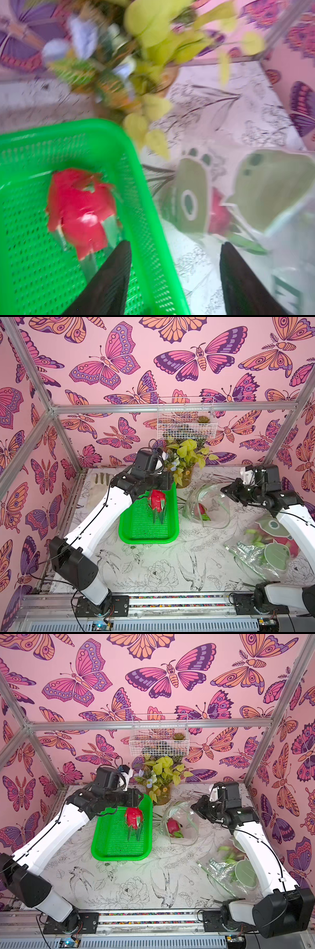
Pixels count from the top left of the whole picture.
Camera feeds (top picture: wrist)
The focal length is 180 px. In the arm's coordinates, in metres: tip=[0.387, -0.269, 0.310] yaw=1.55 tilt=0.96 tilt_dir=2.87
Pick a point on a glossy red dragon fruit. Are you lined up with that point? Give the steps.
Glossy red dragon fruit: at (82, 211)
Where the gripper would land, going straight down: (125, 245)
Error right in the image ≈ -0.072 m
Error up in the image ≈ 0.042 m
Image right, in the arm's axes = (cos(yaw), sin(yaw)) = (cos(1.55), sin(1.55)) = (0.021, 1.000)
Image up, in the arm's axes = (-sin(yaw), cos(yaw)) = (-1.000, 0.021)
Move = error right × image right + error up × image up = -0.072 × (0.021, 1.000) + 0.042 × (-1.000, 0.021) = (-0.044, -0.071) m
Goal = tip + move = (0.387, -0.269) + (-0.044, -0.071) = (0.343, -0.340) m
Distance to move = √((-0.044)² + (-0.071)²) = 0.084 m
Lined up (within 0.02 m)? 0.084 ≥ 0.02, so no
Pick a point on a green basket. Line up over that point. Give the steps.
Green basket: at (93, 126)
Where the gripper would land, going straight down: (125, 245)
Error right in the image ≈ -0.079 m
Error up in the image ≈ 0.167 m
Image right, in the arm's axes = (cos(yaw), sin(yaw)) = (cos(1.55), sin(1.55)) = (0.021, 1.000)
Image up, in the arm's axes = (-sin(yaw), cos(yaw)) = (-1.000, 0.021)
Move = error right × image right + error up × image up = -0.079 × (0.021, 1.000) + 0.167 × (-1.000, 0.021) = (-0.169, -0.075) m
Goal = tip + move = (0.387, -0.269) + (-0.169, -0.075) = (0.218, -0.344) m
Distance to move = √((-0.169)² + (-0.075)²) = 0.185 m
Lined up already (within 0.02 m)? 0.185 ≥ 0.02, so no
